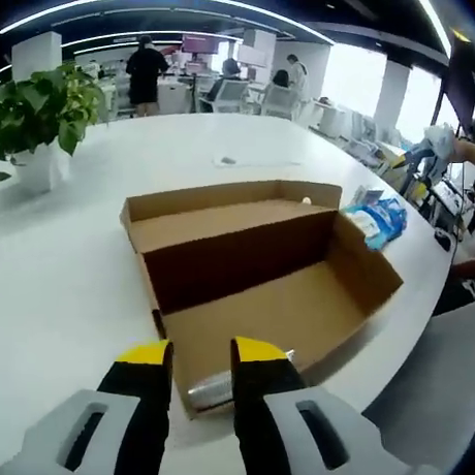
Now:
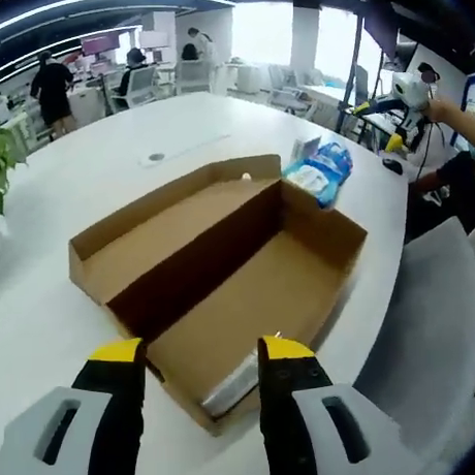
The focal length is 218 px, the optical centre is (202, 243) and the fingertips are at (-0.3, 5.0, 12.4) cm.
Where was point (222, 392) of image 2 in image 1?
[210, 388]
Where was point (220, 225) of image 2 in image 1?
[272, 228]
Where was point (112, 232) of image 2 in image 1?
[168, 206]
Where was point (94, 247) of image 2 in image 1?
[147, 214]
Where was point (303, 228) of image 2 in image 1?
[344, 266]
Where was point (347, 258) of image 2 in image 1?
[376, 302]
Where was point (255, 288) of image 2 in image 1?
[282, 302]
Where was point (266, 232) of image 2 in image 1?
[311, 257]
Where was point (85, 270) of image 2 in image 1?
[133, 226]
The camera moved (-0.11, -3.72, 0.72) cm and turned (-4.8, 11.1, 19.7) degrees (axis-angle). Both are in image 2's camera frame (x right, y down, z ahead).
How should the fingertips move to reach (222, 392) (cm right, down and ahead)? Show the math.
Same point in image 1: (210, 388)
Lens distortion: too large to triangulate
Depth by eye ≈ 17.8 cm
Right of the camera ≈ 2.0 cm
Down from the camera ≈ 14.7 cm
Offset = (right, down, depth) - fingertips = (2.0, 14.7, 17.8) - (-0.3, 5.0, 12.4) = (2.3, 9.7, 5.4) cm
Would closing now pinch that exact spot? no
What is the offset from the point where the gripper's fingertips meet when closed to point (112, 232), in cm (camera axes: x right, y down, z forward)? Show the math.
Same point in image 1: (168, 206)
Lens distortion: small
Without the rotation = (168, 206) rotated by (4.8, -11.1, -19.7) degrees = (108, 207)
Disparity in y = 207 - 232 = -25 px
Pixels from centre = 207 - 243 = -36 px
Depth = (focal length × move down - pixels from centre × move ahead) / disparity = (218 × (-3.72) - (-36) × 0.72) / (-25) = (-810.96 - (-25.92)) / (-25) = -785.04 / (-25) = 31.4 cm
Right of the camera ≈ -13.8 cm
Down from the camera ≈ -1.7 cm
Offset = (right, down, depth) - fingertips = (-13.8, -1.7, 31.4) - (-0.3, 5.0, 12.4) = (-13.5, -6.7, 19.0) cm
Would closing now pinch that exact spot? no
